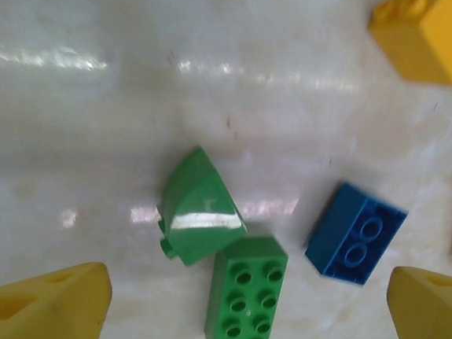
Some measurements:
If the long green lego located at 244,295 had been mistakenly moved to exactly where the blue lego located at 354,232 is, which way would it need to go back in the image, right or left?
left
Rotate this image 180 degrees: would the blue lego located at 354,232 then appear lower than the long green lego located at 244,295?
yes
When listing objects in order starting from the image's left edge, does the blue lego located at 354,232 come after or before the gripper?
after
